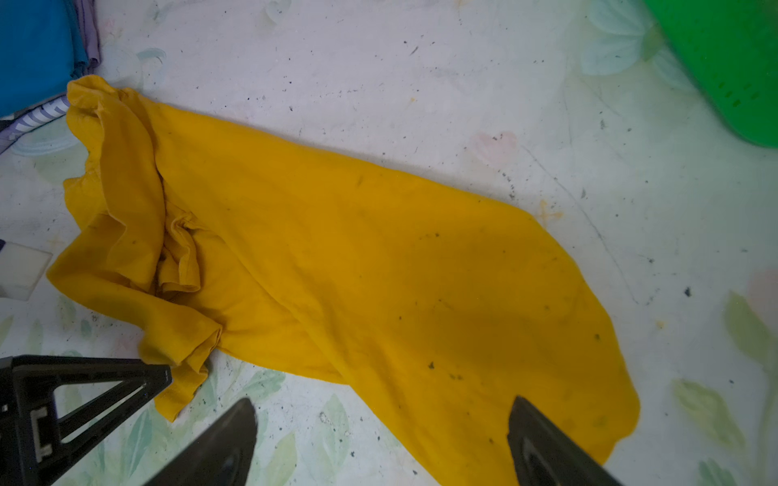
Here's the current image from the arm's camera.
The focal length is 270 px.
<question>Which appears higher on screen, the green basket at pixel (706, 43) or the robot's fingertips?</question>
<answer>the green basket at pixel (706, 43)</answer>
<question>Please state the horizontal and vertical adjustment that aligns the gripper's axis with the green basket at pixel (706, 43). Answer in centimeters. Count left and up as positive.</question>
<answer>(-22, 12)</answer>
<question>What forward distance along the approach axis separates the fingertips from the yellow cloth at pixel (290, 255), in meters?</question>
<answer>0.16</answer>
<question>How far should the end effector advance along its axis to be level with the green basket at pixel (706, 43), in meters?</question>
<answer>0.16</answer>
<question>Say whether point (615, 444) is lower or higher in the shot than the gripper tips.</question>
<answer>lower</answer>
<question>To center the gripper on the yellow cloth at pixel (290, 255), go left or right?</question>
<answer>left</answer>
